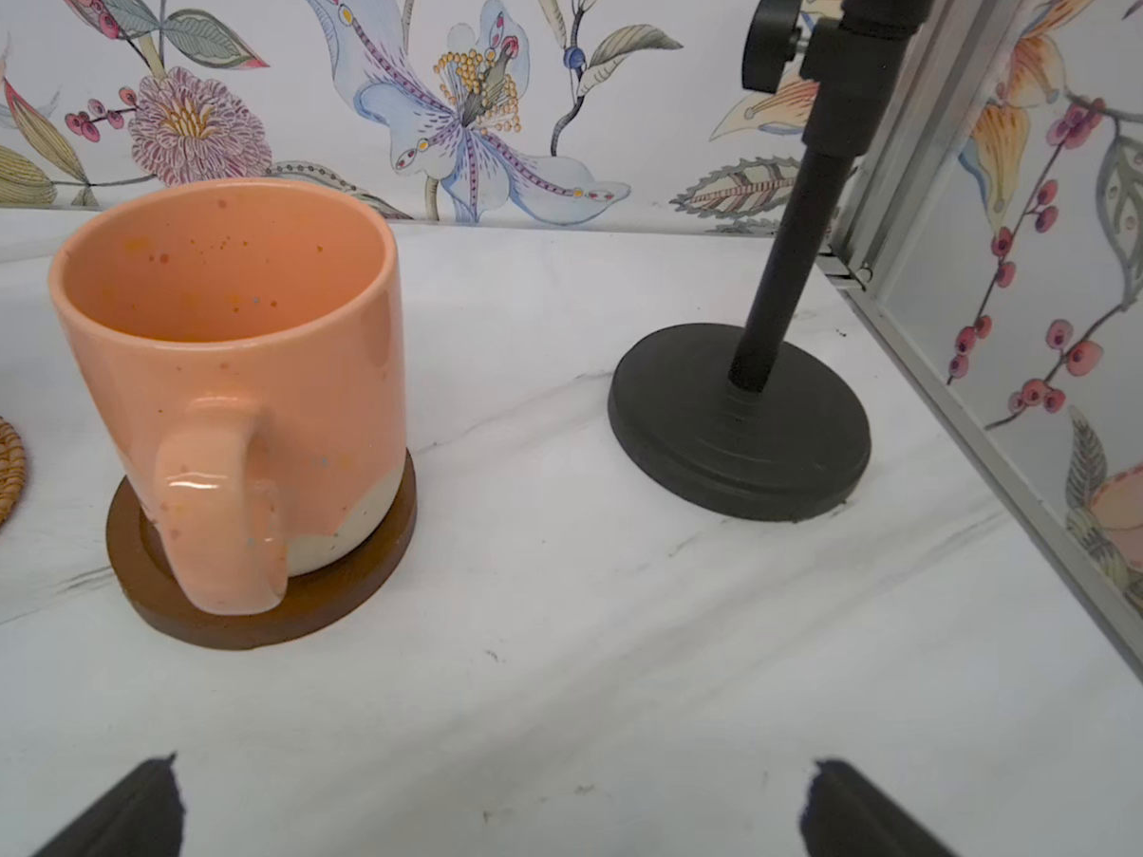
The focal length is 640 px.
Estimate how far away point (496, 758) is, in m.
0.184
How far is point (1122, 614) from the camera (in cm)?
28.6
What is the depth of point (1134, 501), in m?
0.293
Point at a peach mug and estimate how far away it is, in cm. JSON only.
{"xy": [224, 289], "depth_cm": 21.8}
